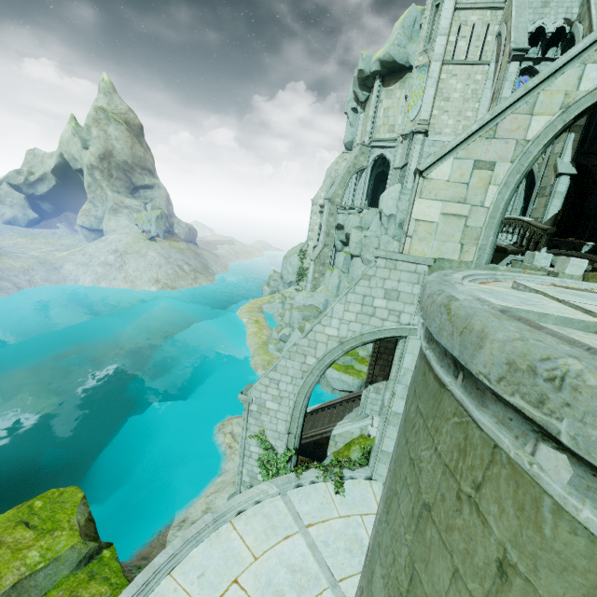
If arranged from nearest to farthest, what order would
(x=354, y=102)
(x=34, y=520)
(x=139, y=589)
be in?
(x=139, y=589) < (x=34, y=520) < (x=354, y=102)

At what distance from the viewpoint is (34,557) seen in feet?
28.2

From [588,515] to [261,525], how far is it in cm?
940

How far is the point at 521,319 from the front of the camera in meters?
1.52

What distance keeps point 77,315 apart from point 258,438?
37.1 metres

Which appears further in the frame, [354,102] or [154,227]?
[154,227]

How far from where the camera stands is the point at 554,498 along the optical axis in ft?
3.70

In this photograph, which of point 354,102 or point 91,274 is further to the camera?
point 91,274

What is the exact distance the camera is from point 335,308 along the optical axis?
936 centimetres

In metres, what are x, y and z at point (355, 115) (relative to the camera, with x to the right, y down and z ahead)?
(6.77, -21.63, 35.22)

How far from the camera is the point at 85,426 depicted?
996 inches

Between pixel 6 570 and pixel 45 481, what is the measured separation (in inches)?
549

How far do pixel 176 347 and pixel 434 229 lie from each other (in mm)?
31505

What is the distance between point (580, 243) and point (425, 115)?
1439 cm

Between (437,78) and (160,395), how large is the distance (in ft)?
113

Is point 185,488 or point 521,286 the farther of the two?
point 185,488

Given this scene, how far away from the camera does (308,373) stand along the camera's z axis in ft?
32.9

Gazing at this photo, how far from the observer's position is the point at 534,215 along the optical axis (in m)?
19.9

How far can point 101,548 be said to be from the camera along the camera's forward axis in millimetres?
9711

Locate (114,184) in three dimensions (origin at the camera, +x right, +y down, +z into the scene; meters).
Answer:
(-33.87, -21.01, 54.88)

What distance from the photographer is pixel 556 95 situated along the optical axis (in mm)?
6855

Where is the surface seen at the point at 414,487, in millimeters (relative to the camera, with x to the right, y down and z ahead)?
(842, 1369, 2164)

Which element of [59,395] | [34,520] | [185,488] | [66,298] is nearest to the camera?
[34,520]
